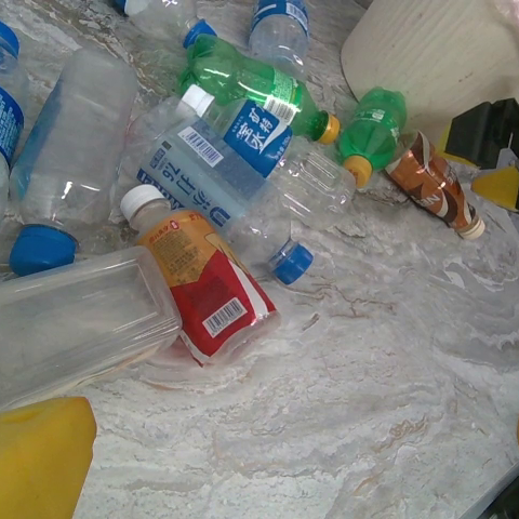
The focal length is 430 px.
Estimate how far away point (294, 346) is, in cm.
34.1
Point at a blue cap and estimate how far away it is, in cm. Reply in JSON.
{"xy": [41, 248], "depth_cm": 22.7}
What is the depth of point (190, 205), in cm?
30.3
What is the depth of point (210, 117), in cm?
34.0
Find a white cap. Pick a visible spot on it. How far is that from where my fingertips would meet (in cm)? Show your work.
Where the fingertips would meet: pixel (304, 419), depth ~ 9.3 cm
White cap: pixel (200, 100), depth ~ 33.6 cm
Forward = object depth - fingertip depth = 33.6 - 9.3 = 24.3 cm
Right of the fingertips ~ -7.9 cm
Down from the fingertips ~ -16.2 cm
Total distance = sqrt(forward**2 + right**2 + down**2) = sqrt(24.3**2 + (-7.9)**2 + (-16.2)**2) = 30.3 cm
